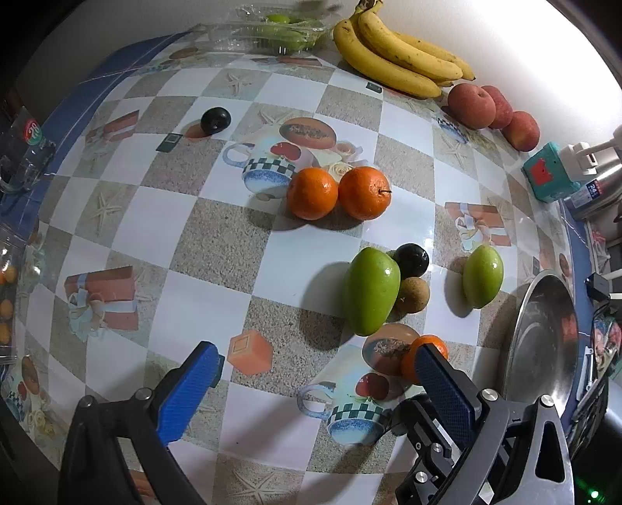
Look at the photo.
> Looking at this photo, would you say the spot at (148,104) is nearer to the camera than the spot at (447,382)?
No
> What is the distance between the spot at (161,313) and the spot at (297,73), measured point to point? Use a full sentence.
Measured in 3D, the distance from the spot at (161,313) to the spot at (297,73) is 29.1 centimetres.
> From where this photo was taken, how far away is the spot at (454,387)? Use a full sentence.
Looking through the camera, the spot at (454,387) is about 7.1 centimetres away.
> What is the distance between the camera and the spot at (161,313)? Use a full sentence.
The spot at (161,313) sits 14.4 centimetres from the camera.
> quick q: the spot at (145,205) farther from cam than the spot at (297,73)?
No
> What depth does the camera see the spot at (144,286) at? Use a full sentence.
The camera's distance to the spot at (144,286) comes out to 14.5 centimetres.
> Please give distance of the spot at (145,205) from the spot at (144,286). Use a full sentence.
The distance from the spot at (145,205) to the spot at (144,286) is 6.9 centimetres.
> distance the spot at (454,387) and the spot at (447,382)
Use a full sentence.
A string stretched from the spot at (454,387) to the spot at (447,382) would measure 0.5 centimetres.
